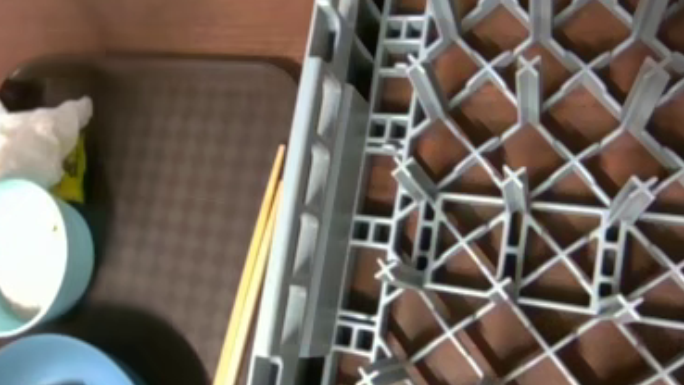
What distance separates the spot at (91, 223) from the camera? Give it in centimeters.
46.2 centimeters
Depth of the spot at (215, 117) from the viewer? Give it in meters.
0.447 meters
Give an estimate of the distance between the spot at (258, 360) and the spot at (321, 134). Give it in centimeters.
13.2 centimeters
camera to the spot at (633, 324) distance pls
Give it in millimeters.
334 millimeters
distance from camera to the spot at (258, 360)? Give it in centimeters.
29.8 centimeters
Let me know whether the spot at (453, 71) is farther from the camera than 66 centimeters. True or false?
False
